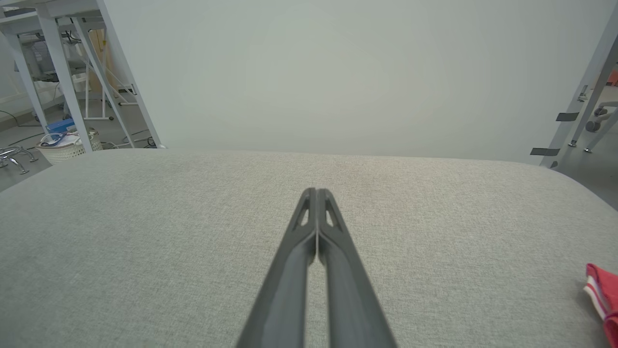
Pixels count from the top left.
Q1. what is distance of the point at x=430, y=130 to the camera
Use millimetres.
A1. 617 millimetres

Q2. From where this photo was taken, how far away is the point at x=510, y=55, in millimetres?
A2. 491 millimetres

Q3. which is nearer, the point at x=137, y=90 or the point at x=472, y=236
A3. The point at x=472, y=236

